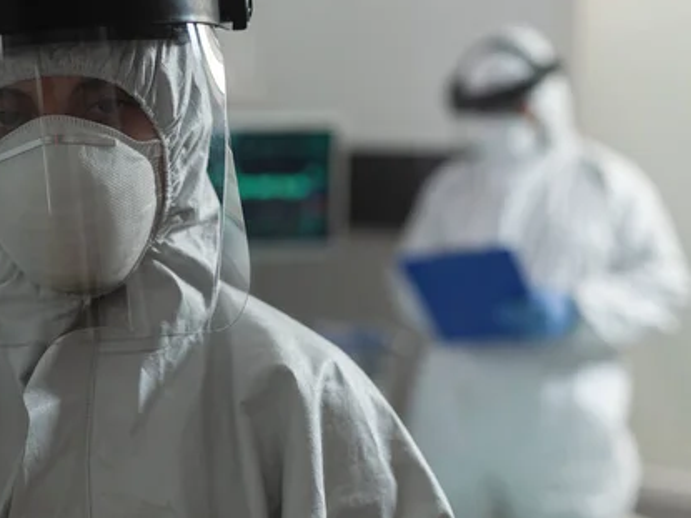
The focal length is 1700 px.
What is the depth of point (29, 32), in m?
2.08
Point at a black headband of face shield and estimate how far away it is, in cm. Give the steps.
Pixel: (505, 94)
Edge pixels: (452, 109), (560, 60)
Size in pixels = sqrt((560 - 452)**2 + (109 - 60)**2) = 119 px
Physical size ~ 25.7 cm
Depth = focal length * physical size / size in pixels = 1700 * 25.7 / 119 = 367.1 cm
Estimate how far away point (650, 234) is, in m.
3.60
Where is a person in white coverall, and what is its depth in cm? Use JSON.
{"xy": [571, 322], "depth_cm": 349.7}
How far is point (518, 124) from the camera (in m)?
3.70
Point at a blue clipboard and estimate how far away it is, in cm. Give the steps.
Pixel: (467, 292)
Edge pixels: (408, 280), (525, 297)
Size in pixels = sqrt((525 - 408)**2 + (297 - 280)**2) = 118 px
Physical size ~ 23.8 cm
Depth = focal length * physical size / size in pixels = 1700 * 23.8 / 118 = 342.9 cm
